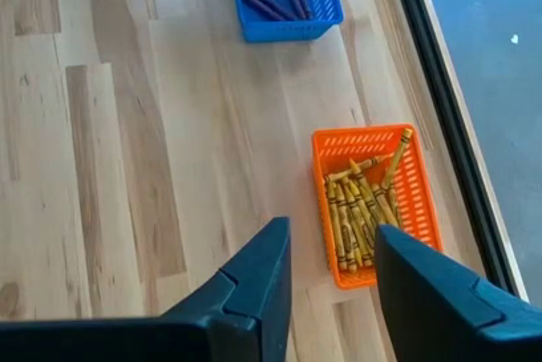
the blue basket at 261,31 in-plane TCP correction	left by 0.056 metres, up by 0.028 metres
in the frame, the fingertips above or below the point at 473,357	above
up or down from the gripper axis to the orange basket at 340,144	down
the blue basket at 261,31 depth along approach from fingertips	0.402 metres
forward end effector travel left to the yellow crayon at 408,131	0.333 metres
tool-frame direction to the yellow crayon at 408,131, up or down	down
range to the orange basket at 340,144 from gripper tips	0.339 metres
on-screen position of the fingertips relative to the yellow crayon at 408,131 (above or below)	below
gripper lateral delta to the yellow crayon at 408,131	right by 0.100 metres
